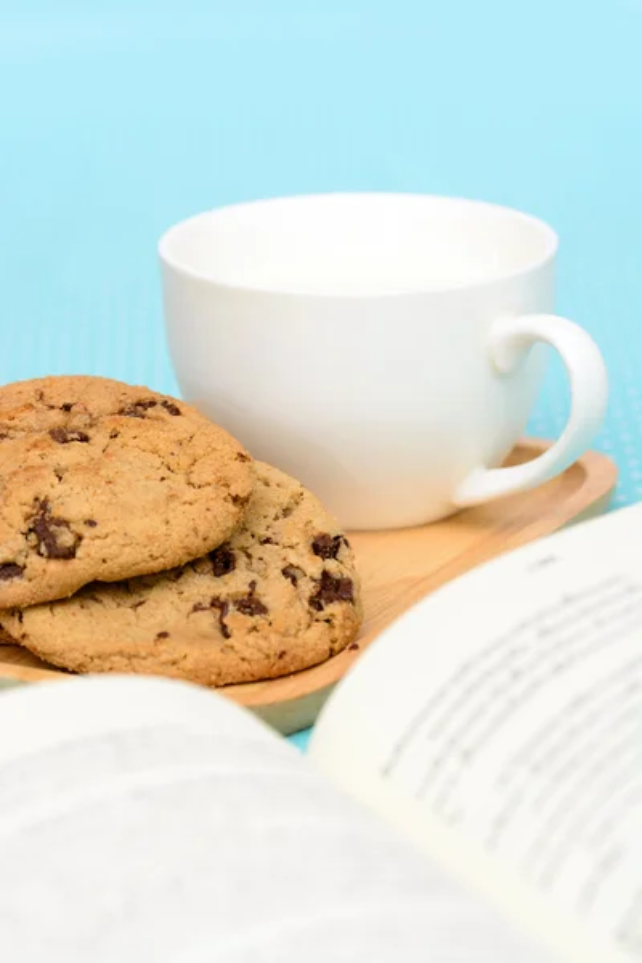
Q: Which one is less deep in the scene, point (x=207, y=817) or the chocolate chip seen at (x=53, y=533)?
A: point (x=207, y=817)
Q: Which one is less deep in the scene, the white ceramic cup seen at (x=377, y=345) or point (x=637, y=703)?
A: point (x=637, y=703)
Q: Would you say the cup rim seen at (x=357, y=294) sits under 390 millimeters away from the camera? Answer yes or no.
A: no
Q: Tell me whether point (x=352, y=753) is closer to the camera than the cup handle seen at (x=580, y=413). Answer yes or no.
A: yes
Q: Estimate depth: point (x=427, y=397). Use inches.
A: 20.3
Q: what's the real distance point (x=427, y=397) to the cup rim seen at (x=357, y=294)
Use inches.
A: 1.2
